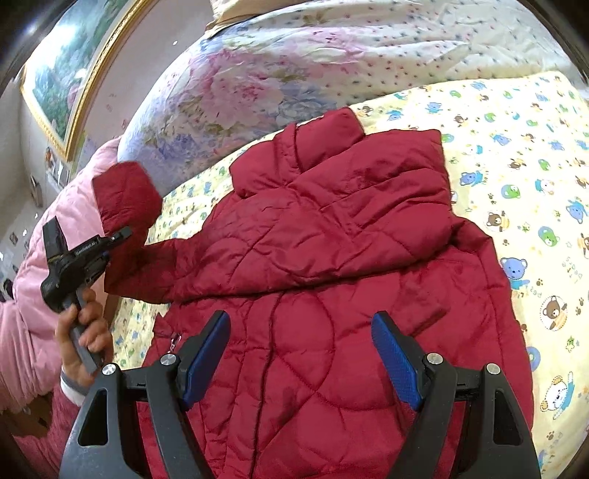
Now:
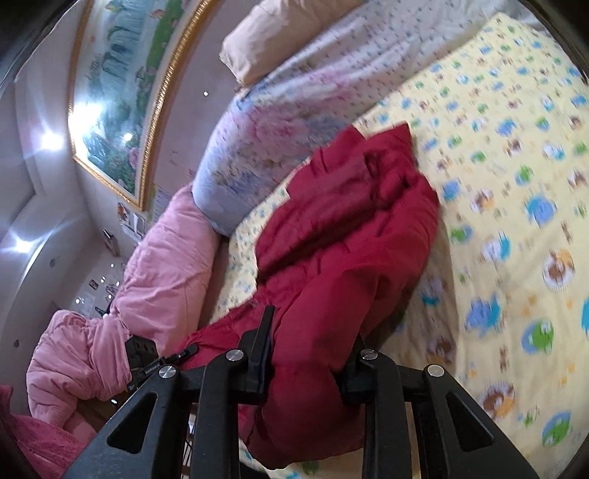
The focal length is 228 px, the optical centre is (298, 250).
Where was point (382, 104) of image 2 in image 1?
[398, 96]
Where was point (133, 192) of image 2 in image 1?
[62, 137]
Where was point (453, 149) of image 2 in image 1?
[508, 199]
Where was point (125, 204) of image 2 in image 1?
[53, 149]
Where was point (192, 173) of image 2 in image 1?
[125, 124]
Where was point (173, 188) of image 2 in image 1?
[102, 139]
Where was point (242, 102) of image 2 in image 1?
[209, 42]
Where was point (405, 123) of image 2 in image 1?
[436, 133]
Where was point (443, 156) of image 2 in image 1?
[493, 203]
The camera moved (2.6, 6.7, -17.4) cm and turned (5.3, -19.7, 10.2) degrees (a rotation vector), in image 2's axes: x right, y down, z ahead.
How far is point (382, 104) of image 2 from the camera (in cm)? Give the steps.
Match in image 1: (398, 96)
Lens distortion: too large to triangulate
Depth ~ 44.9 cm
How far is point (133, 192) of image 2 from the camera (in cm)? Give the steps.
Match in image 1: (62, 137)
Lens distortion: too large to triangulate
Depth ~ 130.1 cm
